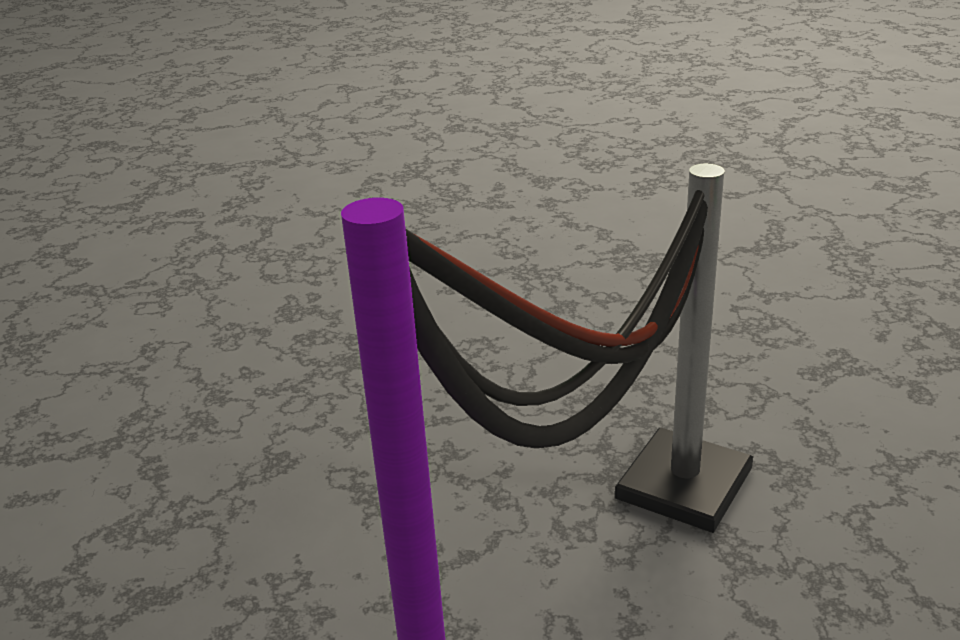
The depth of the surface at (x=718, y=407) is 80.9 centimeters.
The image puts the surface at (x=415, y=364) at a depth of 35.1 centimeters.
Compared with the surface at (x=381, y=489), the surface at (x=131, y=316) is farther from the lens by 60.8 centimeters.
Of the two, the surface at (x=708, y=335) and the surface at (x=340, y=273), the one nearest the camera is the surface at (x=708, y=335).
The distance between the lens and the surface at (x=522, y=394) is 45.1 centimeters.
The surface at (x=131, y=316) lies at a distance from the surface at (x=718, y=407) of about 56.8 centimeters.
